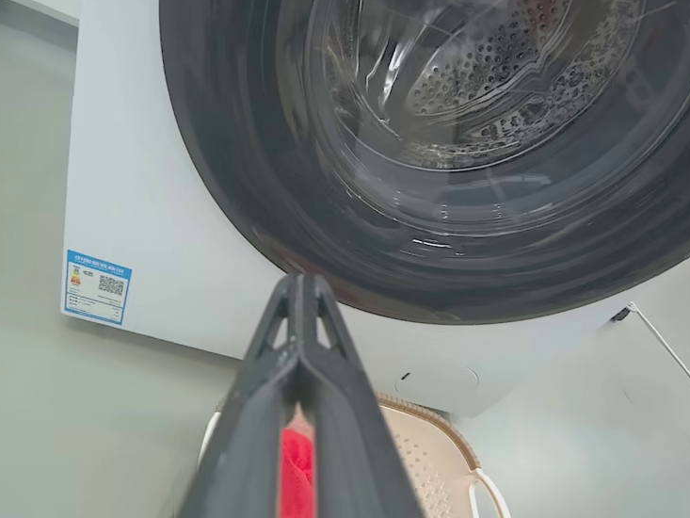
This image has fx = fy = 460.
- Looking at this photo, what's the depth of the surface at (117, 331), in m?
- About 0.570 m
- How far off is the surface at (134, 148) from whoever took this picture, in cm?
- About 38.7 cm
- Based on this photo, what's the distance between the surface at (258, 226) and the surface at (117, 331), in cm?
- About 29.9 cm
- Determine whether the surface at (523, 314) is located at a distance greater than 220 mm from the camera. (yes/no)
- Yes
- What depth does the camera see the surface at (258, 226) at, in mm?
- About 410 mm
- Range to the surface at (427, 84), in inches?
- About 16.0 in
